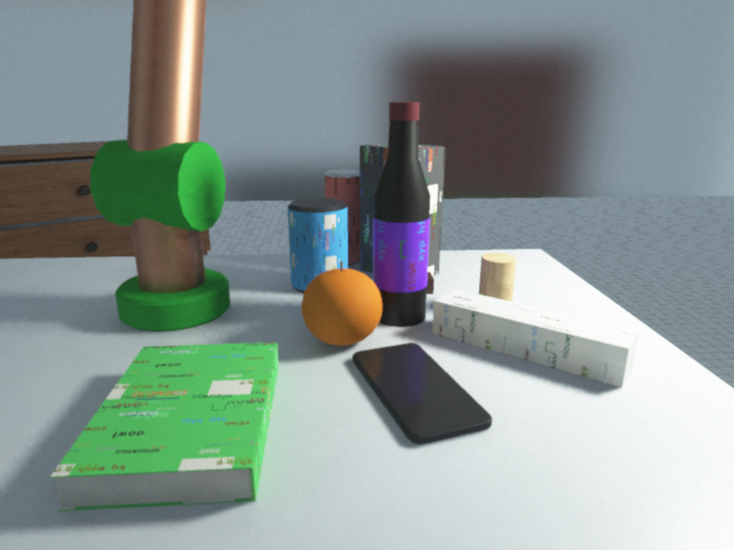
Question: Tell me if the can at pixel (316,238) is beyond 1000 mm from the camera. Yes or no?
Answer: No

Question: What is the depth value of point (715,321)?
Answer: 2387 mm

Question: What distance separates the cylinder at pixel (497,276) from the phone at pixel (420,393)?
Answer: 212 mm

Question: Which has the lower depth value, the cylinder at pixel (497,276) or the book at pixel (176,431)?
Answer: The book

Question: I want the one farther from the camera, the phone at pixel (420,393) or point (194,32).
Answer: Point (194,32)

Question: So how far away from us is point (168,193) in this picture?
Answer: 522 mm

